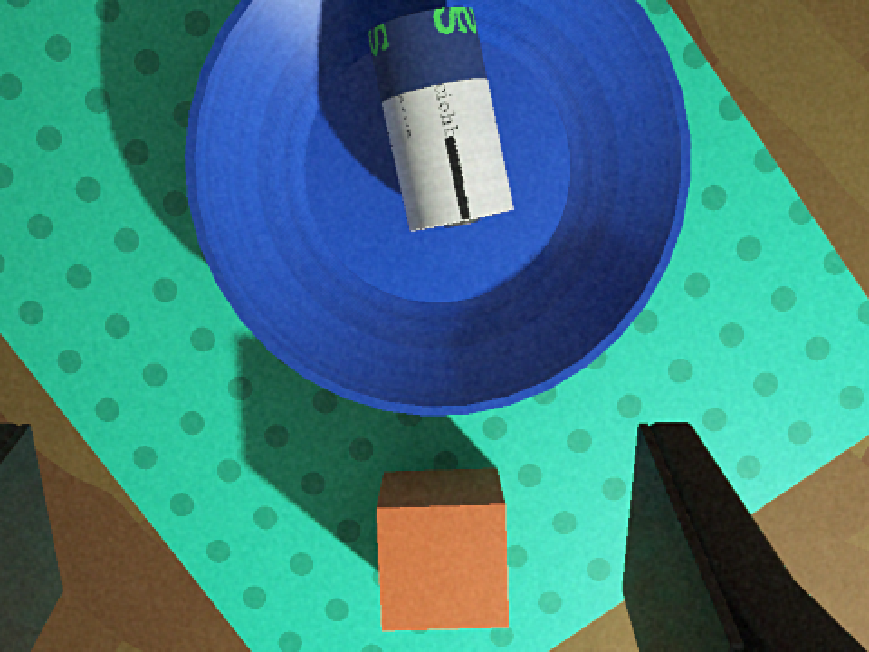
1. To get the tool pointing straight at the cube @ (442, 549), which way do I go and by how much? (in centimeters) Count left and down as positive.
-1.5, 11.7
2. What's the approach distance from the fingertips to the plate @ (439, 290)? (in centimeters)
20.4
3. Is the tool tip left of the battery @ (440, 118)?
yep
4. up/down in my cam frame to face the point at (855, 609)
down
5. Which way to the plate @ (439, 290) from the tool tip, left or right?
right
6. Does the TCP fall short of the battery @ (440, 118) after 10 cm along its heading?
yep
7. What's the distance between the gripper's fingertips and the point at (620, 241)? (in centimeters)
21.3
